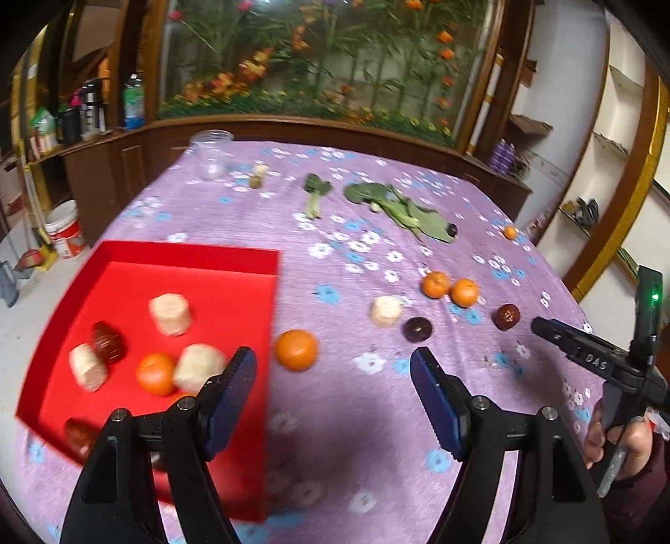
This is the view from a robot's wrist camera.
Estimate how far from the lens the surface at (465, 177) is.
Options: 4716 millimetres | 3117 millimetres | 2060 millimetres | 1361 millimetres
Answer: 1361 millimetres
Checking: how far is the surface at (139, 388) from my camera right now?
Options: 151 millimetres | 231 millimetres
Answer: 151 millimetres
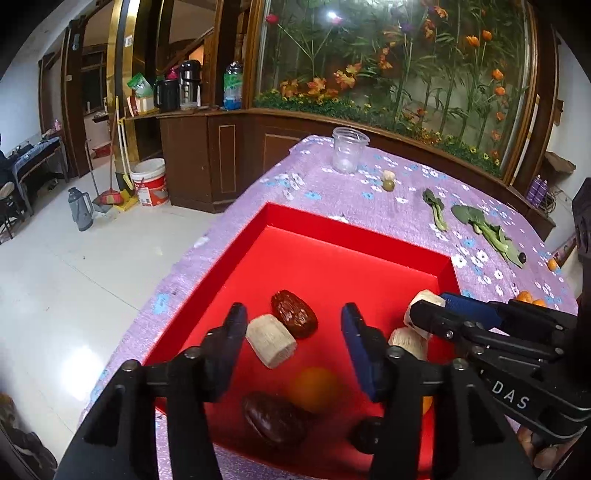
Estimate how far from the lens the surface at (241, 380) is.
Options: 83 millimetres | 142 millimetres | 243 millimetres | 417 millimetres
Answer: 142 millimetres
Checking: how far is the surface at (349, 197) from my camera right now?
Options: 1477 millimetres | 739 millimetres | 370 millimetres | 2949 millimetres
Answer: 370 millimetres
